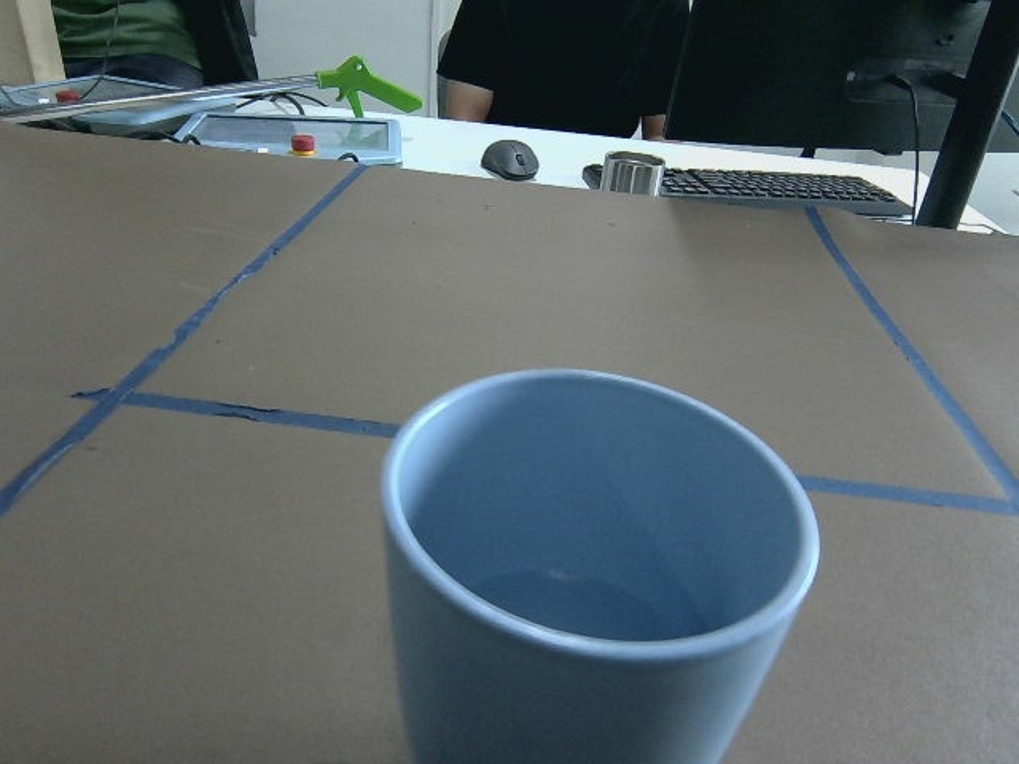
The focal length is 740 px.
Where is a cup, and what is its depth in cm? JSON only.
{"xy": [594, 564], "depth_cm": 18.9}
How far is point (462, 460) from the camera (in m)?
0.17
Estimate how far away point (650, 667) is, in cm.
10.2
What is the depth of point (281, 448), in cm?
30.4
